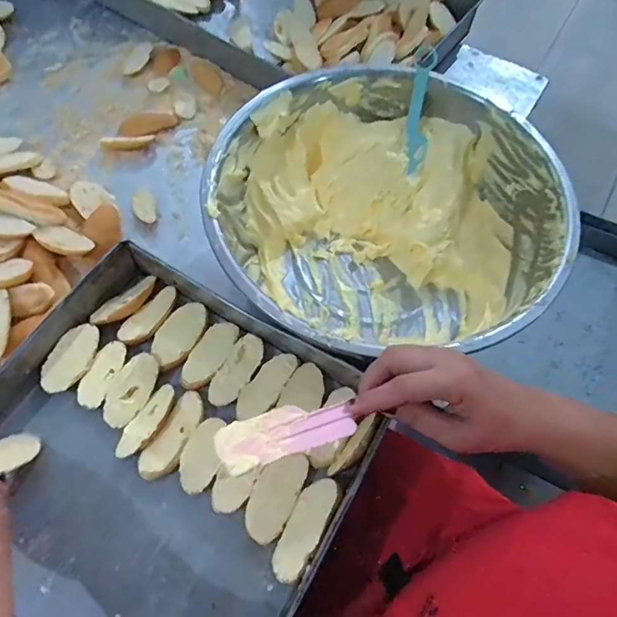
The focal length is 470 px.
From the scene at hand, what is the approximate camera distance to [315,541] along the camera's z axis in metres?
0.437

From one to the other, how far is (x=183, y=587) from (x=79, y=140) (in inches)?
23.92

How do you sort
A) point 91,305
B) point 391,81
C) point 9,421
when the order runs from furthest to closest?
1. point 391,81
2. point 91,305
3. point 9,421

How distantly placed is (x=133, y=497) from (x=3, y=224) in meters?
0.364

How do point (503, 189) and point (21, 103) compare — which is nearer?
point (503, 189)

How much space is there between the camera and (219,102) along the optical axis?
28.94 inches

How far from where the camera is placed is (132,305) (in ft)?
1.779

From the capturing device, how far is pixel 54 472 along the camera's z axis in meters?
0.489

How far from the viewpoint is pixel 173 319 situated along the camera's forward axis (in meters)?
0.551

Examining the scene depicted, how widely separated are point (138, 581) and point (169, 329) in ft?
0.842

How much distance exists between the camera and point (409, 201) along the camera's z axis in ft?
1.950

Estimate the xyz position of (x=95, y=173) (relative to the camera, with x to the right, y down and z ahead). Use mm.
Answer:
(-306, -193, 672)

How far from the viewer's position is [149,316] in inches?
21.59

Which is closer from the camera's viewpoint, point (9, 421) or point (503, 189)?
point (9, 421)

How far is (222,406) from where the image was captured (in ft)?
1.663

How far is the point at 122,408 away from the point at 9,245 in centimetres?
25.1

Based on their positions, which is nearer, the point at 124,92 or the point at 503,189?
the point at 503,189

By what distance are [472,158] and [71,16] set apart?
75.7 cm

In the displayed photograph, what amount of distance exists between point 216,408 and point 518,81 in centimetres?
72.0

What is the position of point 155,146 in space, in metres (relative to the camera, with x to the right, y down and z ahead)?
(-0.228, -0.241, 0.698)

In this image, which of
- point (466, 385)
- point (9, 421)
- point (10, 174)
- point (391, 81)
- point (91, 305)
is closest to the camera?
point (466, 385)

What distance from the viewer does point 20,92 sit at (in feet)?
2.455

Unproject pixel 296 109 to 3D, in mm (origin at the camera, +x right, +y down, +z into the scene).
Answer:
(-15, -250, 588)
